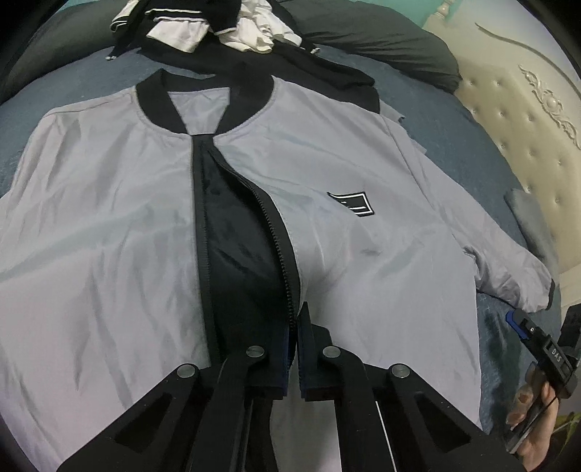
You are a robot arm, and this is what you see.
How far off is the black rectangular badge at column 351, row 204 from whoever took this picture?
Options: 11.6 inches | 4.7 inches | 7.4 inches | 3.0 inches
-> 7.4 inches
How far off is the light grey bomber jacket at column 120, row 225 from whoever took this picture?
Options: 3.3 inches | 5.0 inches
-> 5.0 inches
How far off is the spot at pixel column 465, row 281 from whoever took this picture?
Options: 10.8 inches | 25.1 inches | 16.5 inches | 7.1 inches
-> 7.1 inches
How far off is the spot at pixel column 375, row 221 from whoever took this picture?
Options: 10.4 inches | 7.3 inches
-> 7.3 inches
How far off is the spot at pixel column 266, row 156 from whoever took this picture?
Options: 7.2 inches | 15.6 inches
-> 7.2 inches
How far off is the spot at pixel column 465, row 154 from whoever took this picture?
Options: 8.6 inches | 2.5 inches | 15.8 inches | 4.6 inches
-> 15.8 inches
